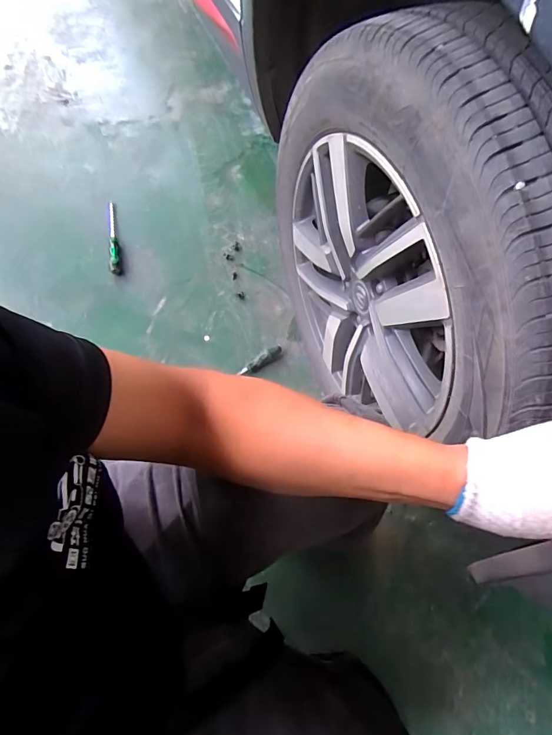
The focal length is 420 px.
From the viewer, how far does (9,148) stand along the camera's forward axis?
4.161 ft

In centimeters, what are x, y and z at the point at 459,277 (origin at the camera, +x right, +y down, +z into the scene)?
(18.7, -9.1, 43.0)

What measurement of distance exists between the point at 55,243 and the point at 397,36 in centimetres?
102.6

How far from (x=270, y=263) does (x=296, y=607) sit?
850 mm

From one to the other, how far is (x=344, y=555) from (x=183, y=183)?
109.4 cm

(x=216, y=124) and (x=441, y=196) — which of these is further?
(x=216, y=124)

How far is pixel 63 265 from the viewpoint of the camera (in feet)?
3.634

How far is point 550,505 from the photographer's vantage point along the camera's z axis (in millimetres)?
276

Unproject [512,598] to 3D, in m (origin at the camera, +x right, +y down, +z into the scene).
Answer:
(0.478, 0.467, 0.857)

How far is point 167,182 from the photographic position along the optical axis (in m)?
1.255

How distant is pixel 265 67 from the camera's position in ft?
2.506

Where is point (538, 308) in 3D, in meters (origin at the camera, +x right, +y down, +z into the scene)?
(0.236, -0.053, 0.380)

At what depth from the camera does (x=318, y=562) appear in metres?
0.919

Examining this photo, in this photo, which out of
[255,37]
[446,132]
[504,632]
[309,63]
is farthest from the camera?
[504,632]

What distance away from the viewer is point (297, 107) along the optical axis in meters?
0.663

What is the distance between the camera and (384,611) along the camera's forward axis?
0.867m

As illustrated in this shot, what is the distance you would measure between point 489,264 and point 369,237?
0.821 feet

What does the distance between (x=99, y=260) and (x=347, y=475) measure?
3.232ft

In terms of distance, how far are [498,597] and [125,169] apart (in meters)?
1.431

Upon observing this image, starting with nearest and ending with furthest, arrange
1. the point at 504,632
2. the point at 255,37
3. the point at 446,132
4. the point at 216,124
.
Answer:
the point at 446,132 → the point at 255,37 → the point at 504,632 → the point at 216,124

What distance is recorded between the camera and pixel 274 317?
1106mm

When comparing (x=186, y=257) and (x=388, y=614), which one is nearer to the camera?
(x=388, y=614)

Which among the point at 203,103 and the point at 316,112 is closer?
the point at 316,112
